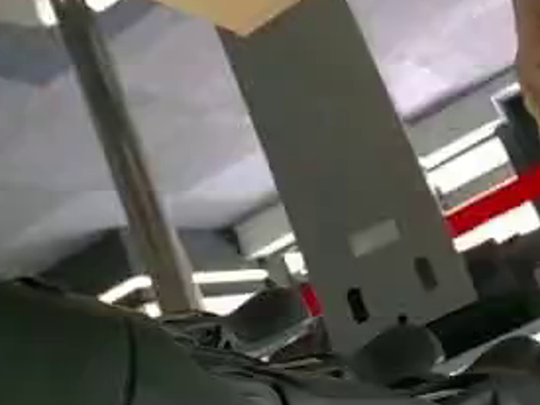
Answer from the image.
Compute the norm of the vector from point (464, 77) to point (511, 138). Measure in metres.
approx. 0.34m
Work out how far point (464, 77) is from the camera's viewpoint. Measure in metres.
approx. 3.62m
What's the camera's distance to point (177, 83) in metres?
approx. 2.69m
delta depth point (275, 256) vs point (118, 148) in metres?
approx. 2.08m
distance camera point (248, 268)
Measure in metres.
approx. 3.94m
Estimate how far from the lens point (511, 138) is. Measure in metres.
approx. 3.62m
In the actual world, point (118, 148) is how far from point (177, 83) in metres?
approx. 0.92m
